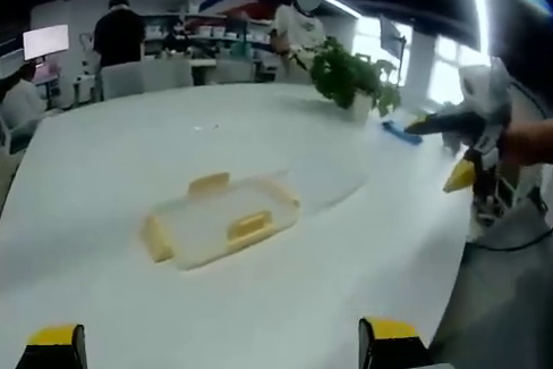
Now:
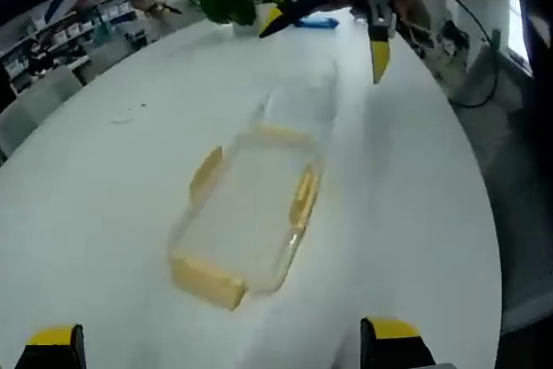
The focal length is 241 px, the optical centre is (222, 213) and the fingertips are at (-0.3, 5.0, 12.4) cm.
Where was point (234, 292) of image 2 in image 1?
[161, 250]
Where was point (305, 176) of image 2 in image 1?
[258, 215]
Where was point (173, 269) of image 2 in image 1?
[145, 226]
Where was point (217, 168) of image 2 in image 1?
[219, 186]
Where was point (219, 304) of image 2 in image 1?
[152, 256]
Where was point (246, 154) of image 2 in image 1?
[245, 191]
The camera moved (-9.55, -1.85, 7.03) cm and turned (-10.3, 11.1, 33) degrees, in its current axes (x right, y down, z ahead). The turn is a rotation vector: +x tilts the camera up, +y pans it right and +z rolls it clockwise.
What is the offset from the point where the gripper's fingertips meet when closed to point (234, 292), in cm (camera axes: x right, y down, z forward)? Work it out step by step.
Same point in image 1: (161, 250)
Lens distortion: small
Corrected for the turn = (161, 250) rotated by (10.3, -11.1, -33) degrees = (133, 251)
Parallax in x = 133 − 234 = -101 px
Pixels from centre = 133 − 222 = -89 px
Depth = (focal length × move right − pixels from centre × move ahead) ÷ parallax = (241 × (-9.55) − (-89) × 7.03) ÷ (-101) = (-2301.55 − (-625.67)) ÷ (-101) = -1675.88 ÷ (-101) = 16.6 cm
Right of the camera ≈ 0.8 cm
Down from the camera ≈ 5.6 cm
Offset = (right, down, depth) − fingertips = (0.8, 5.6, 16.6) − (-0.3, 5.0, 12.4) = (1.1, 0.6, 4.2) cm
Between the fingers? no
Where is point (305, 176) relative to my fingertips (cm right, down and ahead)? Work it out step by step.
Same point in image 1: (258, 215)
Lens distortion: small
Corrected for the turn = (258, 215) rotated by (10.3, -11.1, -33) degrees = (197, 167)
Parallax in x = 197 − 305 = -108 px
Pixels from centre = 197 − 222 = -25 px
Depth = (focal length × move right − pixels from centre × move ahead) ÷ parallax = (241 × (-9.55) − (-25) × 7.03) ÷ (-108) = (-2301.55 − (-175.75)) ÷ (-108) = -2125.8 ÷ (-108) = 19.7 cm
Right of the camera ≈ 7.1 cm
Down from the camera ≈ -3.1 cm
Offset = (right, down, depth) − fingertips = (7.1, -3.1, 19.7) − (-0.3, 5.0, 12.4) = (7.4, -8.1, 7.3) cm
Between the fingers? no
